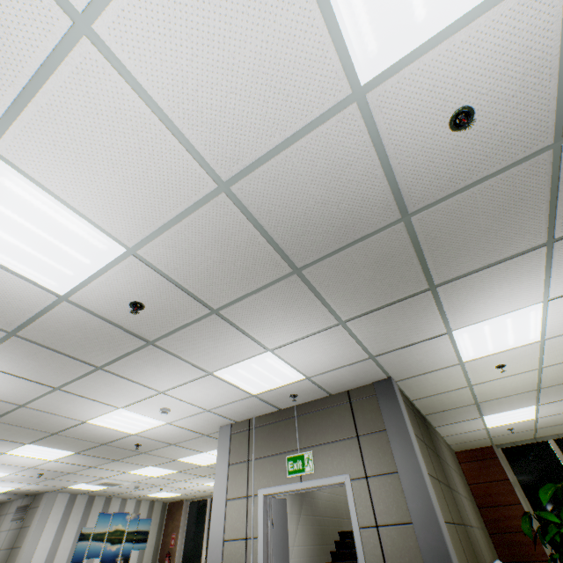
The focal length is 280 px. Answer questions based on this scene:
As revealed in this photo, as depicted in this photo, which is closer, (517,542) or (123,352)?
(123,352)

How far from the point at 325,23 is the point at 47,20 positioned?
4.31 ft

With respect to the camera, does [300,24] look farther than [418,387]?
No

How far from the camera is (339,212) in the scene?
2.15 meters

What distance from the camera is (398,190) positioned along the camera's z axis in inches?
81.0

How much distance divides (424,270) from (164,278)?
7.98 feet

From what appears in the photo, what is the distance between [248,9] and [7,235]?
2302 mm

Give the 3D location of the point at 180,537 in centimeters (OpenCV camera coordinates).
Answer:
(-406, 1033, 1134)

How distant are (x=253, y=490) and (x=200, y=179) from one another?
4782 millimetres

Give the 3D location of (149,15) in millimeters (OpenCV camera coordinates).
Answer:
(-618, -1250, 1322)

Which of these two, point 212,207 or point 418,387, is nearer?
point 212,207

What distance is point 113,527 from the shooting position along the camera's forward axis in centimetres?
1048

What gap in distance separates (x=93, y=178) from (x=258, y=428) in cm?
472

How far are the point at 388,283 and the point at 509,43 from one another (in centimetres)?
182

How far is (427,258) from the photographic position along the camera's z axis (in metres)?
2.54

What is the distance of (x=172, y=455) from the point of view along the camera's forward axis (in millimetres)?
6922

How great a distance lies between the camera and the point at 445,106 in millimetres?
1664

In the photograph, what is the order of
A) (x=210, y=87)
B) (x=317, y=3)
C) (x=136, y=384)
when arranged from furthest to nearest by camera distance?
1. (x=136, y=384)
2. (x=210, y=87)
3. (x=317, y=3)

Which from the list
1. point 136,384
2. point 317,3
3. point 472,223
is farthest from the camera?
point 136,384

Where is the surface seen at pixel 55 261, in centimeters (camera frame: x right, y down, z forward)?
(-189, -17, 236)

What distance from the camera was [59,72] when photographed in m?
1.46

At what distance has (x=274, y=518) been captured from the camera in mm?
4371

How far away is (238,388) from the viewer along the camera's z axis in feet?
14.3
